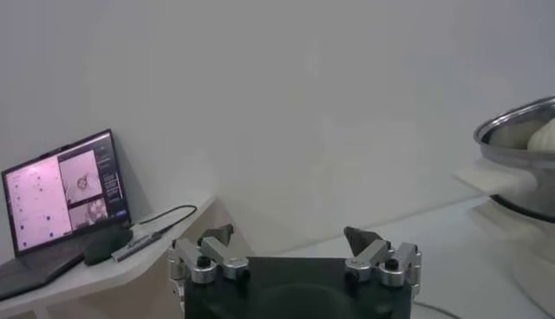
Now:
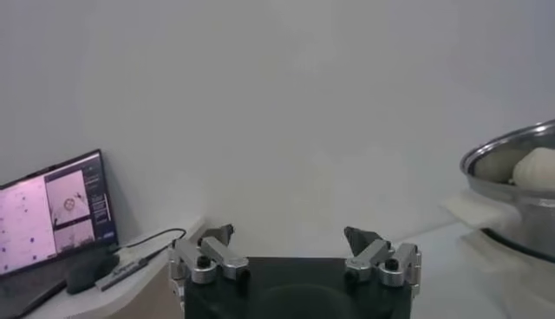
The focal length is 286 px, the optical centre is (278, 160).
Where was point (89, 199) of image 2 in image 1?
[101, 178]
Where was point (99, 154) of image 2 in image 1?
[109, 134]
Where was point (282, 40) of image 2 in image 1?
[290, 14]
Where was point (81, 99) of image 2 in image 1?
[89, 79]
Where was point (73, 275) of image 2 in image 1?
[89, 249]
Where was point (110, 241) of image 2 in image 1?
[123, 218]
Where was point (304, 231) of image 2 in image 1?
[313, 208]
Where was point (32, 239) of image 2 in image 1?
[48, 217]
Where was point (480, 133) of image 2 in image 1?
[494, 108]
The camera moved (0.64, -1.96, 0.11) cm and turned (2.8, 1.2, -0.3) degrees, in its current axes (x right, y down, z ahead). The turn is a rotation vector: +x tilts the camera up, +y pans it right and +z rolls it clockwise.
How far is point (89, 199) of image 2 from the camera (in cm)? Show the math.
Match in image 1: (101, 178)
Lens distortion: small
With the camera's turn undone = (101, 178) rotated by (-2.8, -1.2, 0.3) degrees = (92, 191)
Parallax in y = 191 - 199 = -8 px, too small to triangulate
Estimated depth: about 73.3 cm
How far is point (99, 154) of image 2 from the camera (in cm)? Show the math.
Match in image 1: (109, 134)
Lens distortion: small
With the camera's turn undone = (109, 134) rotated by (-2.8, -1.2, 0.3) degrees = (102, 147)
Parallax in y = 147 - 154 = -7 px, too small to triangulate
Estimated depth: about 74.1 cm
